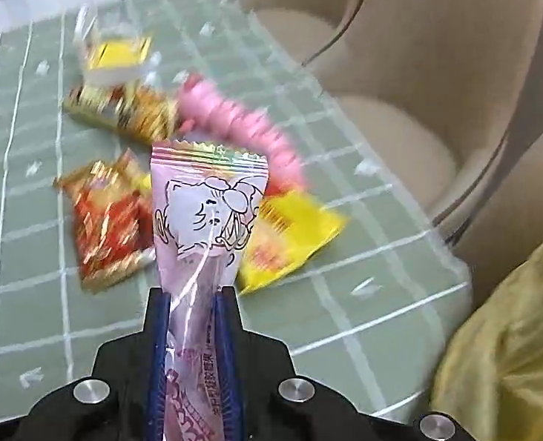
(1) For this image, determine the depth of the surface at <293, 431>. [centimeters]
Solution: I'd estimate 7.4 cm.
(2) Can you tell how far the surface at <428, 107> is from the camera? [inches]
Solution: It's roughly 36.1 in from the lens.
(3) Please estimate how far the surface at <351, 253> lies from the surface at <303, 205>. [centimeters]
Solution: Roughly 4.3 cm in a straight line.
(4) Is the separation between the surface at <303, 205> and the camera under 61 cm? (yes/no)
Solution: Yes
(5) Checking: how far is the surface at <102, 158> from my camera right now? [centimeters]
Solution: It's roughly 34.7 cm from the lens.
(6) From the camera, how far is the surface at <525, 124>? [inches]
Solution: The surface at <525, 124> sits about 34.7 in away.
